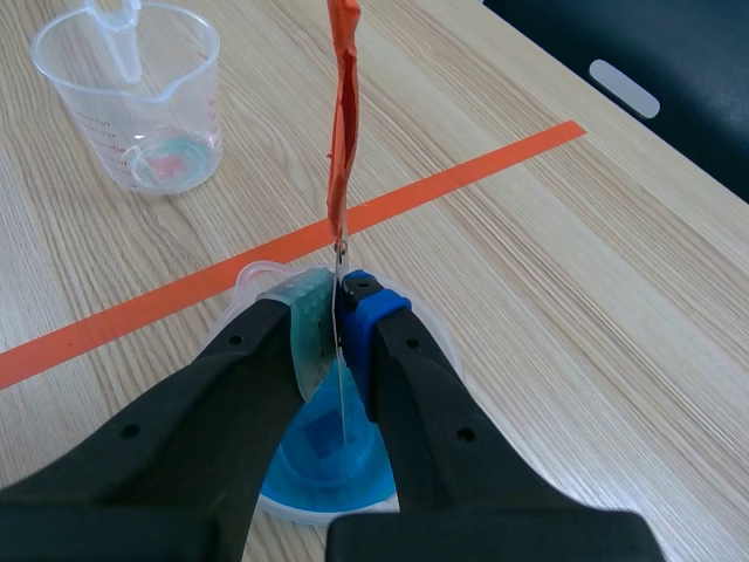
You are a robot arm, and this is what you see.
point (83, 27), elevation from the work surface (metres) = 0.079
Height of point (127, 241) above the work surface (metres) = 0.000
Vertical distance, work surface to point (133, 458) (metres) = 0.173
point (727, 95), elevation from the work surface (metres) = 0.000
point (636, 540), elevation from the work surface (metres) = 0.191
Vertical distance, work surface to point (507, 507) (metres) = 0.181
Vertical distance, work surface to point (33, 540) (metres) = 0.182
